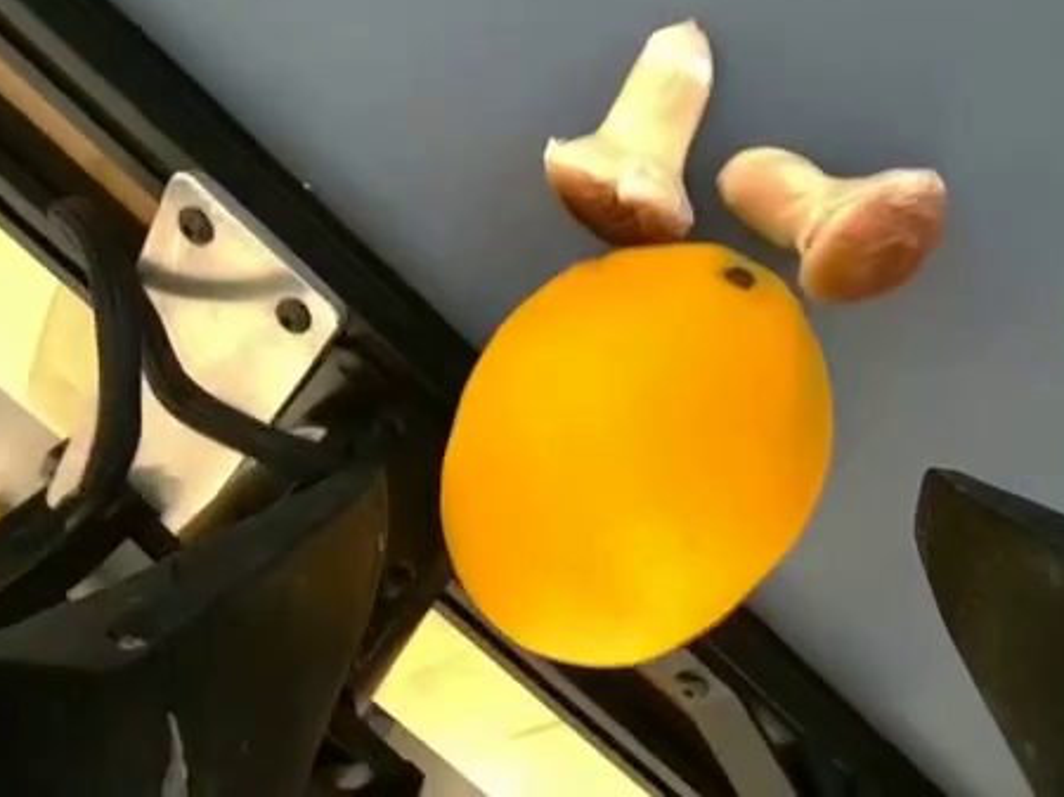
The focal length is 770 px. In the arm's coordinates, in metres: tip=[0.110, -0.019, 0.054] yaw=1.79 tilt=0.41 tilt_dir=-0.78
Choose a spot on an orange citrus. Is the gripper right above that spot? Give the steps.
Orange citrus: at (641, 452)
Where the gripper would land: (652, 475)
Offset right in the image ≈ -0.002 m
Offset up in the image ≈ 0.002 m
Image right, in the arm's axes = (cos(yaw), sin(yaw)) = (cos(1.79), sin(1.79)) = (-0.217, 0.976)
Image up, in the arm's axes = (-sin(yaw), cos(yaw)) = (-0.976, -0.217)
Move = offset right × image right + offset up × image up = -0.002 × (-0.217, 0.976) + 0.002 × (-0.976, -0.217) = (-0.002, -0.002) m
New position = tip + move = (0.110, -0.019) + (-0.002, -0.002) = (0.108, -0.021) m
Length of the move = √((-0.002)² + (-0.002)²) = 0.003 m
Lined up (within 0.02 m)? 0.003 < 0.02, so yes
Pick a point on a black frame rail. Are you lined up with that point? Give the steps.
Black frame rail: at (299, 211)
Where the gripper would land: (652, 475)
Offset right in the image ≈ -0.109 m
Offset up in the image ≈ 0.007 m
Image right, in the arm's axes = (cos(yaw), sin(yaw)) = (cos(1.79), sin(1.79)) = (-0.217, 0.976)
Image up, in the arm's axes = (-sin(yaw), cos(yaw)) = (-0.976, -0.217)
Move = offset right × image right + offset up × image up = -0.109 × (-0.217, 0.976) + 0.007 × (-0.976, -0.217) = (0.017, -0.108) m
New position = tip + move = (0.110, -0.019) + (0.017, -0.108) = (0.127, -0.127) m
Length of the move = √(0.017² + (-0.108)²) = 0.109 m
Lined up (within 0.02 m)? 0.109 ≥ 0.02, so no
